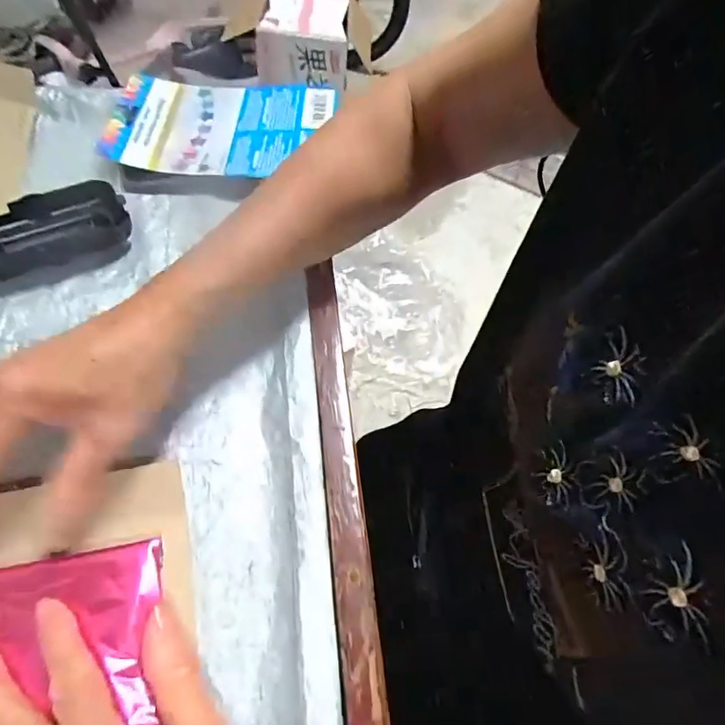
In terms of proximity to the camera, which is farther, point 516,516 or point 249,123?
point 249,123

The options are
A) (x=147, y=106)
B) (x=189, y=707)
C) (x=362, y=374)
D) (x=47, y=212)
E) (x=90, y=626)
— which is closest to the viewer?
(x=189, y=707)

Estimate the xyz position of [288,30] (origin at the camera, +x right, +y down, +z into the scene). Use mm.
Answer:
(-187, -835, 1320)

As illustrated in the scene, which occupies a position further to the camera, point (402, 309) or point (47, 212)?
point (402, 309)

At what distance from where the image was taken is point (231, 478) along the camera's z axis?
0.313 meters

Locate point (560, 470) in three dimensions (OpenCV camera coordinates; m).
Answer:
(0.089, 0.048, 0.235)

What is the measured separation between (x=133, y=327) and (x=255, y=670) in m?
0.187

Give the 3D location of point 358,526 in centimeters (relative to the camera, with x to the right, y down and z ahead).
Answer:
(-0.2, 9.4, 30.0)

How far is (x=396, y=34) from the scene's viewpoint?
170.5cm

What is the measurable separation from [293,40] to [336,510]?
4.296 ft

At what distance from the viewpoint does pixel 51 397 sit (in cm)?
25.1

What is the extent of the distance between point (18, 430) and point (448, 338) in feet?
3.479

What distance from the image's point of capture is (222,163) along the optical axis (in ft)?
1.379

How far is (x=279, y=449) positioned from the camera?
0.321 metres

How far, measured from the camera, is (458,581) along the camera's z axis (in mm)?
372

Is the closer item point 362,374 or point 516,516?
point 516,516

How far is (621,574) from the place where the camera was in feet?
0.644

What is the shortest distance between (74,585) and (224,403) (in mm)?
127

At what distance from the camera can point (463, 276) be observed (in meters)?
1.418

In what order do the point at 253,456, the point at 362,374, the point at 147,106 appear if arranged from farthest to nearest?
the point at 362,374, the point at 147,106, the point at 253,456

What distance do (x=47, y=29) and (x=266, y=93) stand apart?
4.334 ft

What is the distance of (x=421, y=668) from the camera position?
0.360m

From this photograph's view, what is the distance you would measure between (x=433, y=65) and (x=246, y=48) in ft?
4.386
